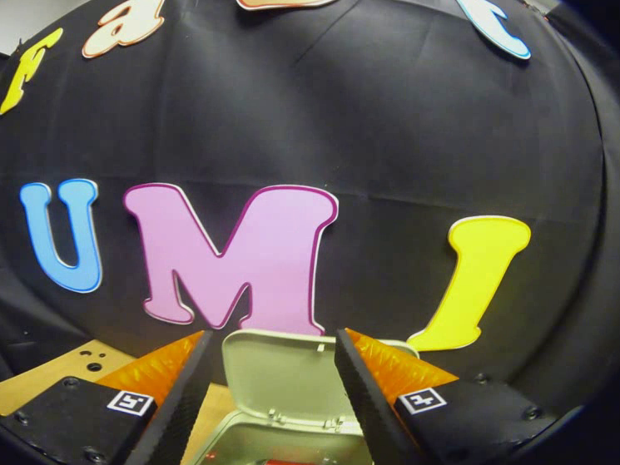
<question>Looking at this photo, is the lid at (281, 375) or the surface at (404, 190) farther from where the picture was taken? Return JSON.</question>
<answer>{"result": "surface at (404, 190)"}</answer>
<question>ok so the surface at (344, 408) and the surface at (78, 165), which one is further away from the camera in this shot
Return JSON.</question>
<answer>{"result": "surface at (78, 165)"}</answer>
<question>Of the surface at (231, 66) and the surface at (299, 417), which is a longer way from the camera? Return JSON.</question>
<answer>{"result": "surface at (231, 66)"}</answer>
